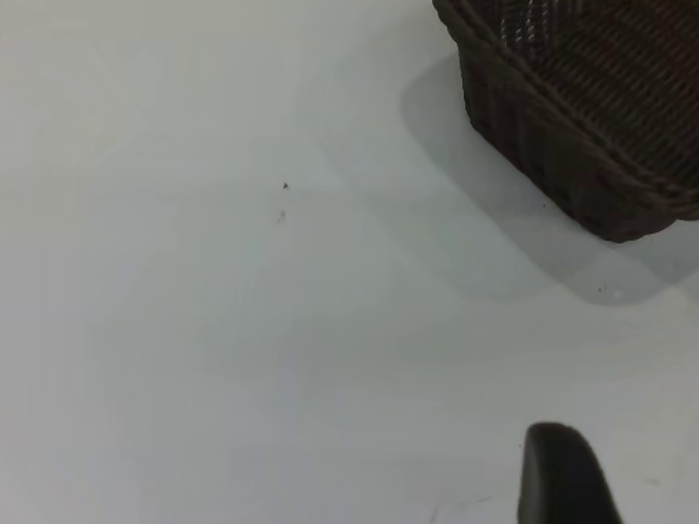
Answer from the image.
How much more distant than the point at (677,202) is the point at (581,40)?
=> 0.167 metres
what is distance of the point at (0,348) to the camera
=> 0.469 metres
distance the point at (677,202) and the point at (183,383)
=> 0.266 metres
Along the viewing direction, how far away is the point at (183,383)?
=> 0.456 metres
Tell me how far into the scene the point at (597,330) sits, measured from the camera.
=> 0.464 metres
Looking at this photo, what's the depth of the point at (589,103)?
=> 0.533 metres
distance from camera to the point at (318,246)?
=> 0.494 metres
